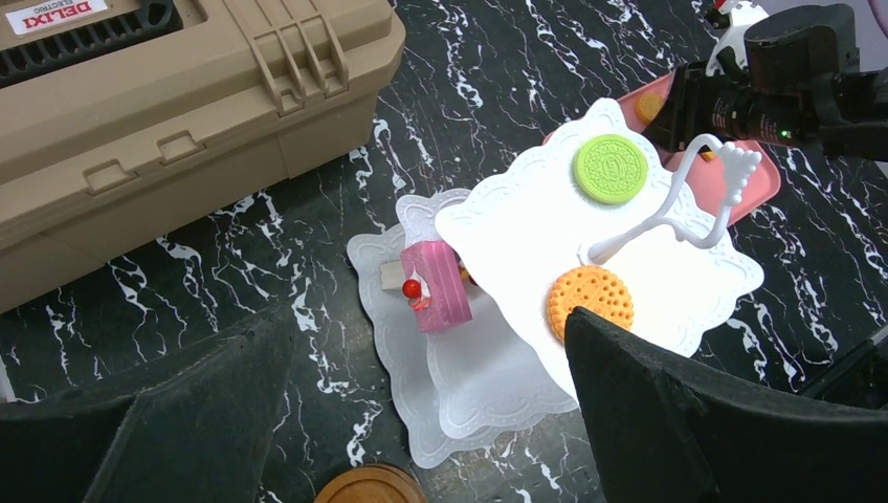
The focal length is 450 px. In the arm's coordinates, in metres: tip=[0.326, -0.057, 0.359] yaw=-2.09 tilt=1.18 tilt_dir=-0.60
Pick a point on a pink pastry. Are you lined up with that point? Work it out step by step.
Pink pastry: at (433, 285)
Spot straight below the gripper: (369, 368)
Error right in the image ≈ 0.034 m
Error up in the image ≈ 0.049 m
Image right, in the arm's axes = (cos(yaw), sin(yaw)) = (cos(-2.09), sin(-2.09)) = (-0.496, -0.868)
Image up, in the arm's axes = (-sin(yaw), cos(yaw)) = (0.868, -0.496)
Move = error right × image right + error up × image up = 0.034 × (-0.496, -0.868) + 0.049 × (0.868, -0.496) = (0.026, -0.054) m
Target = tip + move = (0.326, -0.057) + (0.026, -0.054) = (0.352, -0.111) m
Distance to move = √(0.026² + (-0.054)²) = 0.060 m
Lined up (within 0.02 m)? 0.060 ≥ 0.02, so no
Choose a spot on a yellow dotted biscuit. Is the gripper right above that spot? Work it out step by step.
Yellow dotted biscuit: at (590, 287)
Spot straight below the gripper: (369, 368)
Error right in the image ≈ 0.104 m
Error up in the image ≈ 0.030 m
Image right, in the arm's axes = (cos(yaw), sin(yaw)) = (cos(-2.09), sin(-2.09)) = (-0.496, -0.868)
Image up, in the arm's axes = (-sin(yaw), cos(yaw)) = (0.868, -0.496)
Move = error right × image right + error up × image up = 0.104 × (-0.496, -0.868) + 0.030 × (0.868, -0.496) = (-0.026, -0.105) m
Target = tip + move = (0.326, -0.057) + (-0.026, -0.105) = (0.300, -0.162) m
Distance to move = √((-0.026)² + (-0.105)²) = 0.108 m
Lined up (within 0.02 m)? 0.108 ≥ 0.02, so no
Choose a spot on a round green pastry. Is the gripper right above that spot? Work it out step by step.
Round green pastry: at (608, 161)
Spot straight below the gripper: (369, 368)
Error right in the image ≈ 0.124 m
Error up in the image ≈ 0.108 m
Image right, in the arm's axes = (cos(yaw), sin(yaw)) = (cos(-2.09), sin(-2.09)) = (-0.496, -0.868)
Image up, in the arm's axes = (-sin(yaw), cos(yaw)) = (0.868, -0.496)
Move = error right × image right + error up × image up = 0.124 × (-0.496, -0.868) + 0.108 × (0.868, -0.496) = (0.032, -0.161) m
Target = tip + move = (0.326, -0.057) + (0.032, -0.161) = (0.358, -0.218) m
Distance to move = √(0.032² + (-0.161)²) = 0.164 m
Lined up (within 0.02 m)? 0.164 ≥ 0.02, so no
